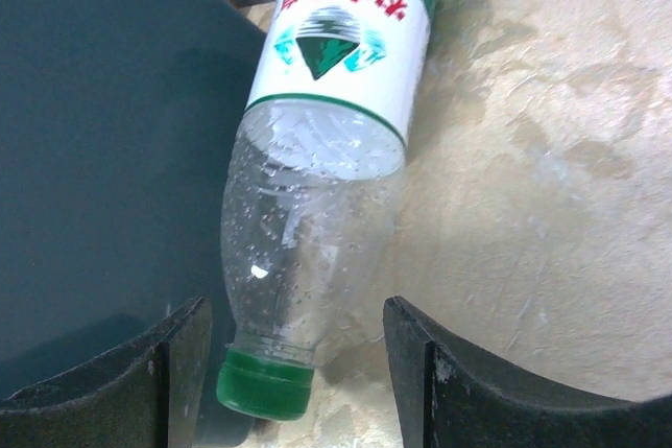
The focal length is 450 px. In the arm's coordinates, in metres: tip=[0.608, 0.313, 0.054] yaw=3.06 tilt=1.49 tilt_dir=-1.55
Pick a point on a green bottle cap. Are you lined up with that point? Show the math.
Green bottle cap: at (264, 385)
Going straight down, the gripper lands at: (297, 304)
Error right in the image ≈ -0.009 m
Error up in the image ≈ -0.027 m
Image right, in the arm's axes = (cos(yaw), sin(yaw)) = (cos(3.06), sin(3.06)) = (-0.997, 0.082)
Image up, in the arm's axes = (-sin(yaw), cos(yaw)) = (-0.082, -0.997)
Move = error right × image right + error up × image up = -0.009 × (-0.997, 0.082) + (-0.027) × (-0.082, -0.997) = (0.011, 0.026) m
Target = tip + move = (0.608, 0.313) + (0.011, 0.026) = (0.619, 0.339) m
Distance to move = √(0.011² + 0.026²) = 0.028 m
Lined up (within 0.02 m)? 0.028 ≥ 0.02, so no
